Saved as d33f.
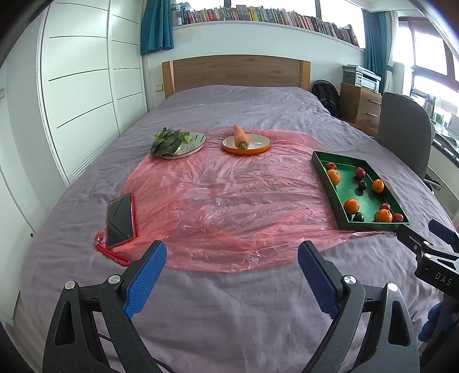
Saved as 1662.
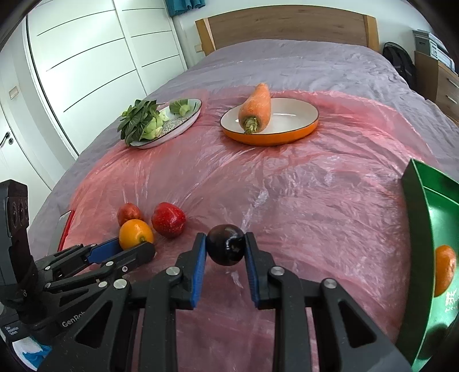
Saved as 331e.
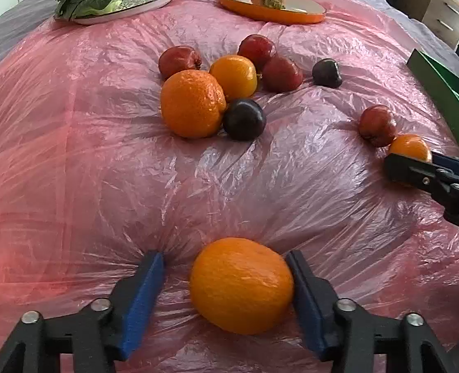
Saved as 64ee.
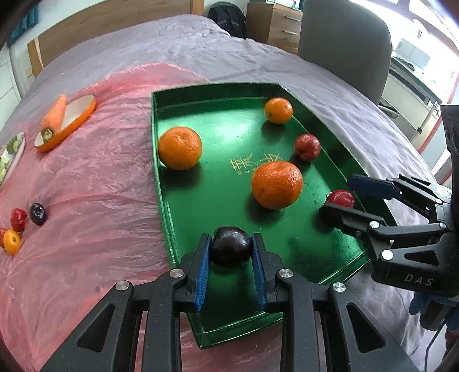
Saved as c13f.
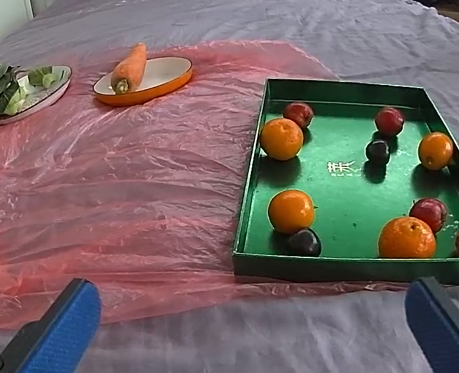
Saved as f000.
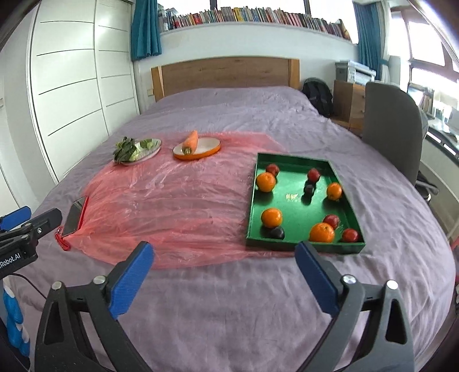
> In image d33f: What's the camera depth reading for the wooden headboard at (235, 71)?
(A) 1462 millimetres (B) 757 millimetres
A
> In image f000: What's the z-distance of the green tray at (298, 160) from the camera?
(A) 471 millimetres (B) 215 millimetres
A
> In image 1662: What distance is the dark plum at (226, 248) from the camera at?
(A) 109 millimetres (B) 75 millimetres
A
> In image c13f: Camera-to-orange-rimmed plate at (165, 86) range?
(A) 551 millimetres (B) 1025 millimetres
A
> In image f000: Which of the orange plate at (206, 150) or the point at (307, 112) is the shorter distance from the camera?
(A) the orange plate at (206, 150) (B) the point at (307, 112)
A
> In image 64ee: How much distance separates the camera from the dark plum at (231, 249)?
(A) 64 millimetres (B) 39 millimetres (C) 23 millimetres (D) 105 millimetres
D
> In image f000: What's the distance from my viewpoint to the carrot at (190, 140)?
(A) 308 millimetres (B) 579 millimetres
B
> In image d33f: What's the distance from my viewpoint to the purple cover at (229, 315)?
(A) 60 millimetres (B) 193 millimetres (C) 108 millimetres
B
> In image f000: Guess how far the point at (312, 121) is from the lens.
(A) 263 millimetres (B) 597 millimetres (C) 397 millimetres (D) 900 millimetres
D
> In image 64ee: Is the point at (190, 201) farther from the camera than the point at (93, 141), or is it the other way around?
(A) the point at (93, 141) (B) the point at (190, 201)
A
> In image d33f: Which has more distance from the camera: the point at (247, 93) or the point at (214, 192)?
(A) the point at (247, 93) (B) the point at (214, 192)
A
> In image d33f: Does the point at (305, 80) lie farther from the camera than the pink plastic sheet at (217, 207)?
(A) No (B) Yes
B
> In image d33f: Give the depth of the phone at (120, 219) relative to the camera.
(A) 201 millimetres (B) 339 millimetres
B
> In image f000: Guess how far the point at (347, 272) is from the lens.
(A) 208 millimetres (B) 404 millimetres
A
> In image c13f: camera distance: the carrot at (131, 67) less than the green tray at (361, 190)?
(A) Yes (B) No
B
